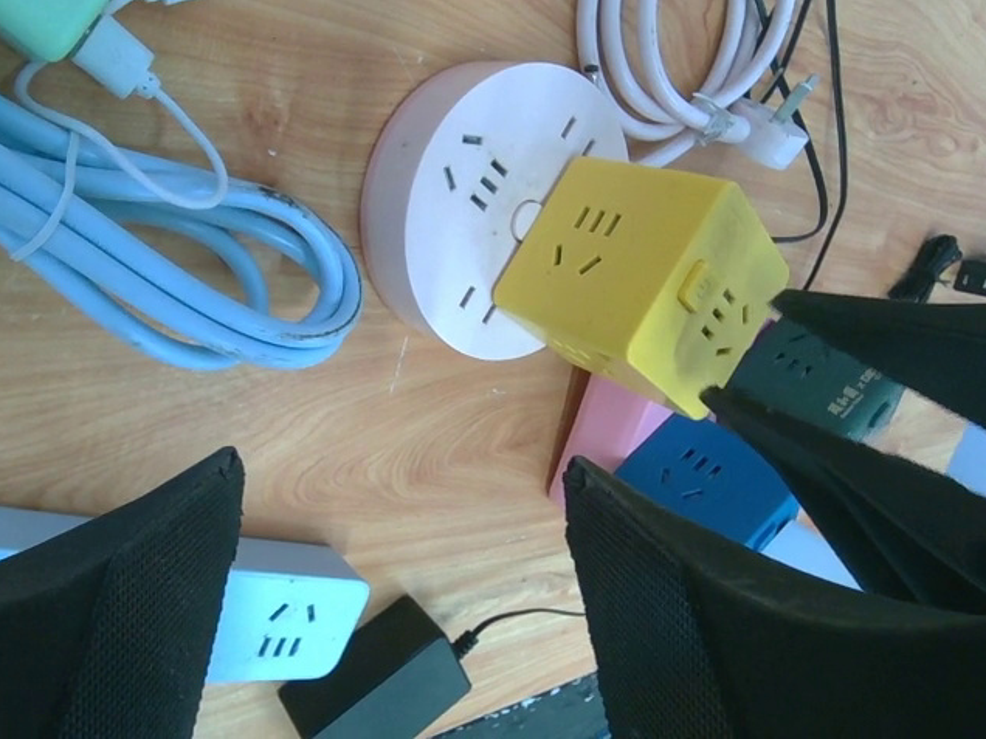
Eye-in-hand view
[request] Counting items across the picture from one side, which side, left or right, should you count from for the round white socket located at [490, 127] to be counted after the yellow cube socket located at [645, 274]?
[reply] Right
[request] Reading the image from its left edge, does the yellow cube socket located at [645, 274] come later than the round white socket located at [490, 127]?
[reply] Yes
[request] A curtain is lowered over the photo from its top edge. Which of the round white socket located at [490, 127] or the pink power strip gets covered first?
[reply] The round white socket
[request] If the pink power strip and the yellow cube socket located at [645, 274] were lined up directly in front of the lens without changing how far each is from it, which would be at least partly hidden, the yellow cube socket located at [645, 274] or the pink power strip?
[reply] The pink power strip
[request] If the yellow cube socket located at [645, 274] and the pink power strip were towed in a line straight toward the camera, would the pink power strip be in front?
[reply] No
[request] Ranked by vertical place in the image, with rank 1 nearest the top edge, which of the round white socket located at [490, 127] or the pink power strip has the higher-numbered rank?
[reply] The pink power strip
